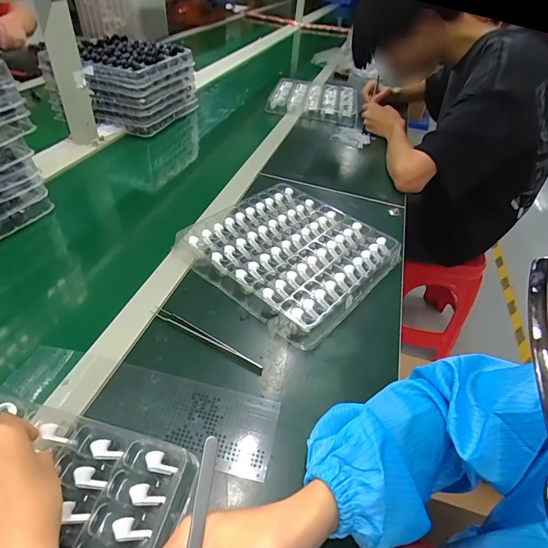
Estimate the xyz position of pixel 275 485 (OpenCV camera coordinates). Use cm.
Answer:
(0.1, 18.8, 32.4)

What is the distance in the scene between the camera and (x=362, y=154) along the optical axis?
0.848 metres

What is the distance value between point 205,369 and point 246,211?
28.5cm

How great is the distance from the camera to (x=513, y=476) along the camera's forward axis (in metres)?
0.283

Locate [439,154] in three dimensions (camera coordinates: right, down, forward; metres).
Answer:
(0.345, -0.250, 0.759)

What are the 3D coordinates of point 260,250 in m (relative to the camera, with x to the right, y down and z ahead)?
(-0.021, -0.035, 0.550)

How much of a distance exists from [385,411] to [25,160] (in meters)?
0.596

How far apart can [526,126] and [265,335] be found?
2.471ft

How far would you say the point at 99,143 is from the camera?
790 mm

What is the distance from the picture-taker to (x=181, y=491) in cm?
30.8

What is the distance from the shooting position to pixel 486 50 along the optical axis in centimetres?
69.1

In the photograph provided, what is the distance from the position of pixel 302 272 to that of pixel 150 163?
0.584 meters

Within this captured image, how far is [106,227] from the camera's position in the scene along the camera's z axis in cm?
94.3

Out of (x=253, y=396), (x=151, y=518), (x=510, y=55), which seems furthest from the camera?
(x=510, y=55)

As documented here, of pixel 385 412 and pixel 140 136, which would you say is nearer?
pixel 385 412

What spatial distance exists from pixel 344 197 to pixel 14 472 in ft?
2.045

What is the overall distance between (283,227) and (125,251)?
58.7cm

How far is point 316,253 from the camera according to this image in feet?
1.746

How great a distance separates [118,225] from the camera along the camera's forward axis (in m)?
0.961

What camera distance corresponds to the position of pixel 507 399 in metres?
0.282

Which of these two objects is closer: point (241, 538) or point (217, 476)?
point (241, 538)

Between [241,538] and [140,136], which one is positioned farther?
[140,136]

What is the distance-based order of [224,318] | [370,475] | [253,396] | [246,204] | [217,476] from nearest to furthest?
[370,475] < [217,476] < [253,396] < [224,318] < [246,204]
